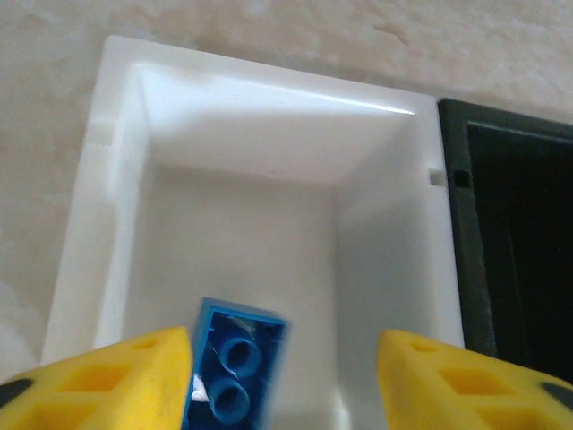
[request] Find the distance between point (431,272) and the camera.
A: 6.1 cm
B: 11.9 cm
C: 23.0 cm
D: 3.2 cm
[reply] B
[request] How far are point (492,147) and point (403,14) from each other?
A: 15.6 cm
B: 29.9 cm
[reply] A
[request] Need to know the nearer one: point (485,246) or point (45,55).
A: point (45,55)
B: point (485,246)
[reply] A
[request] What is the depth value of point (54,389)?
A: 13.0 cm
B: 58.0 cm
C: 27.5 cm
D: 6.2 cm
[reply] D
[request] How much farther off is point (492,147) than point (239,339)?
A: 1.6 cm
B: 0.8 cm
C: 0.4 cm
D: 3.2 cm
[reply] D
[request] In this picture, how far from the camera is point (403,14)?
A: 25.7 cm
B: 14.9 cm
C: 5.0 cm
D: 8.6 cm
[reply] A
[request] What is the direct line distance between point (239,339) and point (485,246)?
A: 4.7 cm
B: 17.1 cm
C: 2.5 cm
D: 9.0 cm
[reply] B
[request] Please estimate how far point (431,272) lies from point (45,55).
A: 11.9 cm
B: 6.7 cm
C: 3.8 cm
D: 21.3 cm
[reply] D
